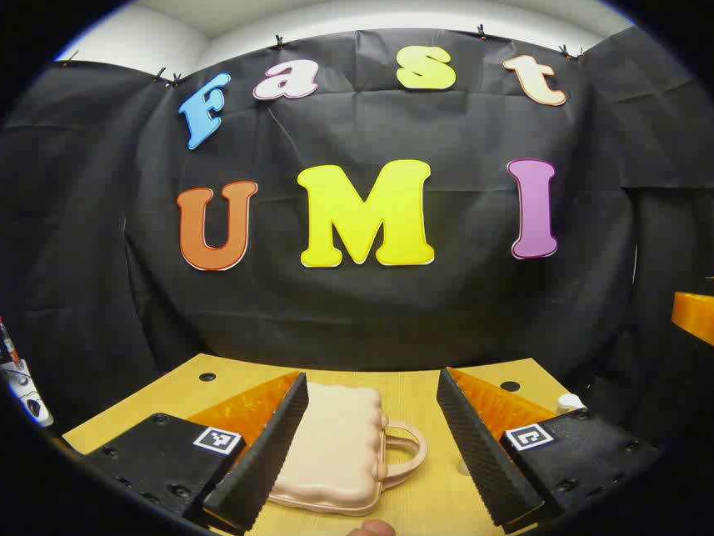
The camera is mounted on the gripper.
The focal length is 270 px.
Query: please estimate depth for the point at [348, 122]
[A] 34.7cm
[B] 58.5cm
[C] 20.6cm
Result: B
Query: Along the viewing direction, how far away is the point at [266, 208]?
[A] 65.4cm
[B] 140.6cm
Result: A
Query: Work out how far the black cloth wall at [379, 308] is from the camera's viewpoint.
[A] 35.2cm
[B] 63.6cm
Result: B
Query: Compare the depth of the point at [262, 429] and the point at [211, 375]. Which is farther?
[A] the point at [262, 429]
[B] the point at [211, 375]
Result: B
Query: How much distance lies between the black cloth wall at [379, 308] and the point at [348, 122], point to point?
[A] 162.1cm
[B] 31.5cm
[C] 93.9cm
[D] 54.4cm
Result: D
